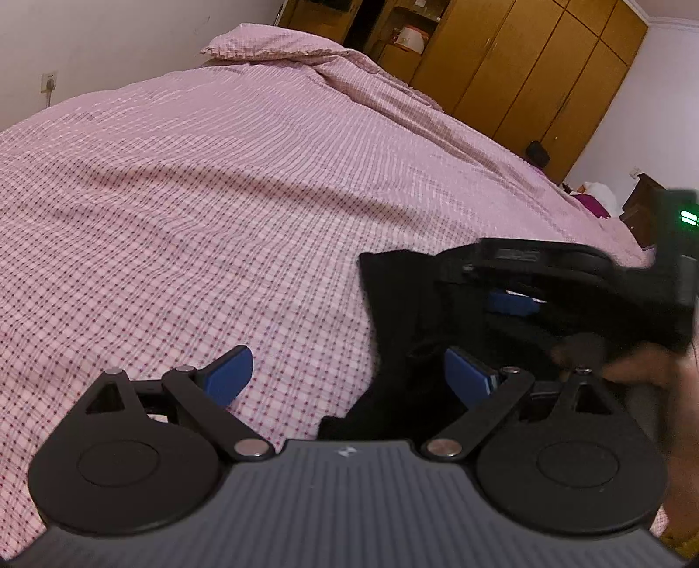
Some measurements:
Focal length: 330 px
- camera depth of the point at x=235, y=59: 0.679 m.
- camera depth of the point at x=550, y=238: 0.642 m.
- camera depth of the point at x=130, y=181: 0.239 m.
